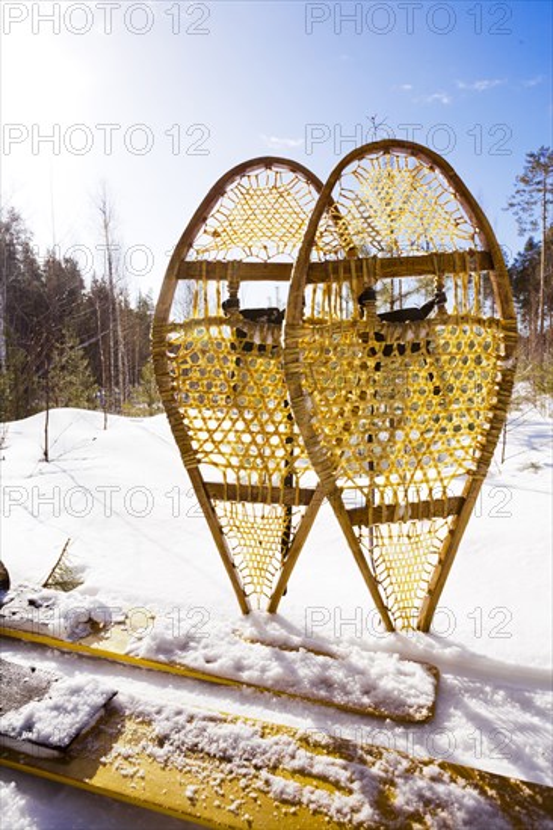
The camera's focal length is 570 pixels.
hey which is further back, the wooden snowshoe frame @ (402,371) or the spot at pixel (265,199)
The spot at pixel (265,199) is more distant.
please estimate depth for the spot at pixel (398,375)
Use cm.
The depth is 98.9cm.
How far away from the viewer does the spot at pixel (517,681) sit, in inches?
That's 40.6in.
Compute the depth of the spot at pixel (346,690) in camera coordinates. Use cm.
Its depth is about 98.2cm.
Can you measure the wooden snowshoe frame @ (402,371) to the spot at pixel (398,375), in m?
I'd say 0.009m.
